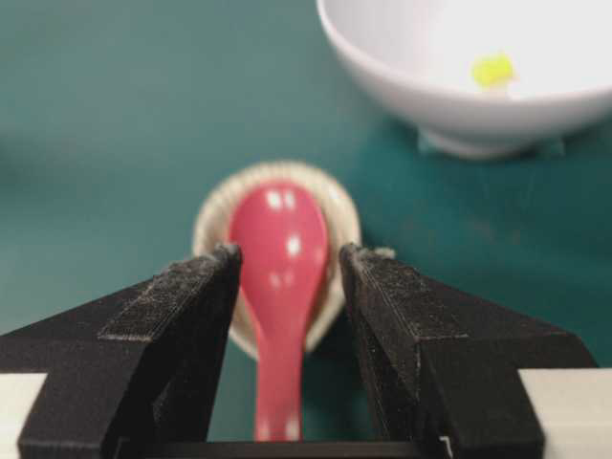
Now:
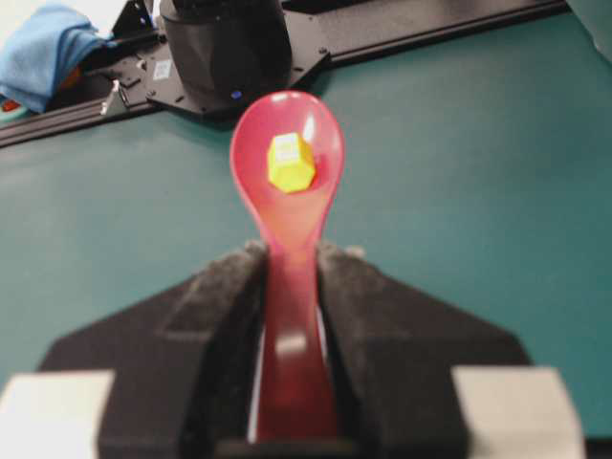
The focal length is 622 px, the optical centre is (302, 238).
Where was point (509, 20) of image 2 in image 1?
out of view
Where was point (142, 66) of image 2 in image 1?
out of view
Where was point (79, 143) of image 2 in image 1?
out of view
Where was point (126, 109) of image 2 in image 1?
out of view
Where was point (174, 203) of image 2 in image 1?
out of view
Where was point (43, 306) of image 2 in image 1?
out of view
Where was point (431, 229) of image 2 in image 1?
out of view
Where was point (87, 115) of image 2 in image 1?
out of view
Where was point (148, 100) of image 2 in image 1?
out of view
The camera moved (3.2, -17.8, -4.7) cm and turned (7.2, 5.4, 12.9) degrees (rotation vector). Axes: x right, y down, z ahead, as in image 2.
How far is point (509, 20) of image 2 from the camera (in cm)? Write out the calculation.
Same point in image 1: out of view, so can't triangulate
Estimated depth: about 68.0 cm
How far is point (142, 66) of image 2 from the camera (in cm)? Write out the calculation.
Same point in image 1: out of view, so can't triangulate
Estimated depth: about 75.0 cm
